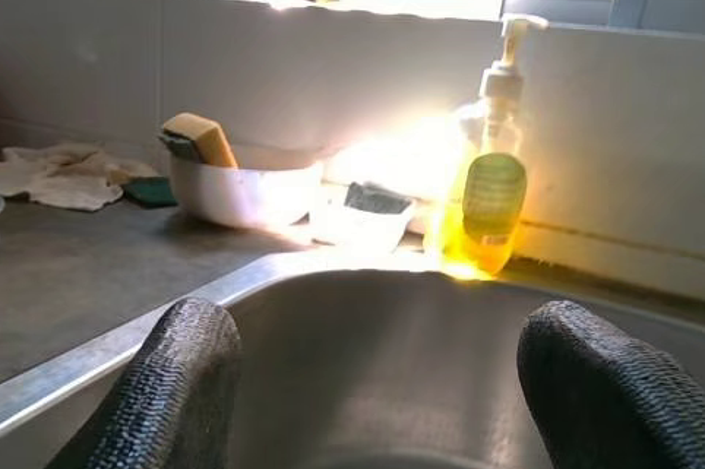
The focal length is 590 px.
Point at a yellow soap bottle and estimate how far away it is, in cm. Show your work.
Position in the image: (471, 228)
Opposite edges: (462, 272), (521, 17)
Apparent span = sqrt((521 - 462)^2 + (272 - 17)^2) = 262 px
True span: about 18.7 cm
Depth = focal length * true span / apparent span = 590 * 18.7 / 262 = 42.1 cm
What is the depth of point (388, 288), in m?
0.458
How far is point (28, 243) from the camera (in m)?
0.427
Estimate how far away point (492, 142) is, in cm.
43.3
